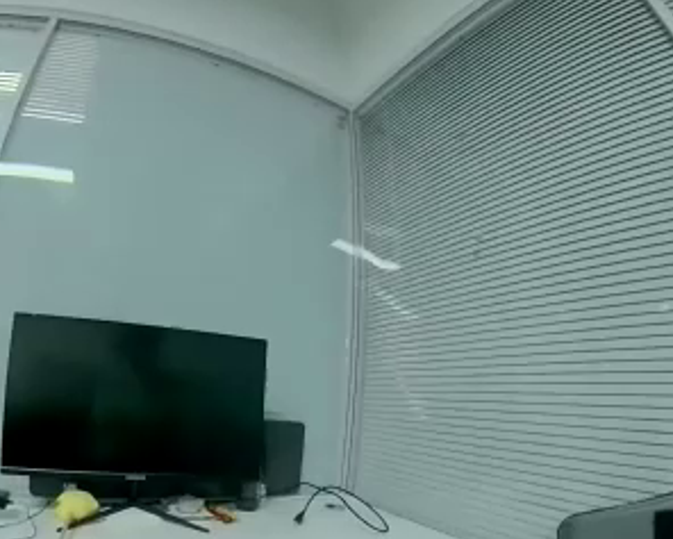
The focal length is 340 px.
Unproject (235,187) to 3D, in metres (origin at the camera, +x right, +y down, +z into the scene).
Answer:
(-0.330, -0.292, 1.188)

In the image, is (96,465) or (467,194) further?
(467,194)

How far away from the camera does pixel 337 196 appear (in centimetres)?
148.7

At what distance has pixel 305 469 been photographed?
3.310ft

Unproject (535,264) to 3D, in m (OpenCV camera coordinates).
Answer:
(0.504, -0.035, 0.896)

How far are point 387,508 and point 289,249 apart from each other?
3.081 feet

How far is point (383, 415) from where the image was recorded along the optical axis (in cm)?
110.9

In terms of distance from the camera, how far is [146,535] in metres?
0.458

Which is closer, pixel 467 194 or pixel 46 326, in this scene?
pixel 46 326

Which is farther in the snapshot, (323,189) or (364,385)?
(323,189)

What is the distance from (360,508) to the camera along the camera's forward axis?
88.1 cm

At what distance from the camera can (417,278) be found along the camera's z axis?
1.184 metres

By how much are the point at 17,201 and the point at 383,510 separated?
1.473 m

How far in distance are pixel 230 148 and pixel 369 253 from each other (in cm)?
63.3

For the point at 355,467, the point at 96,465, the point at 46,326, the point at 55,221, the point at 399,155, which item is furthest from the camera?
the point at 399,155

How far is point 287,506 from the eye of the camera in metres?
0.810

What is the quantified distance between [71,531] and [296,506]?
62.9cm

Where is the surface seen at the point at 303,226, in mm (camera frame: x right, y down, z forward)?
(-117, -160, 1319)

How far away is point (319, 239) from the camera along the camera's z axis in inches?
52.96

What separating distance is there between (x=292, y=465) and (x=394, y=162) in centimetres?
116.6

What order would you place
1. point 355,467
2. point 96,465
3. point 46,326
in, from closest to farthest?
point 96,465 < point 46,326 < point 355,467

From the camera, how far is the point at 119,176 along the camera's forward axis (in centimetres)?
94.6

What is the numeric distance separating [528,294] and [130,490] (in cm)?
110.6
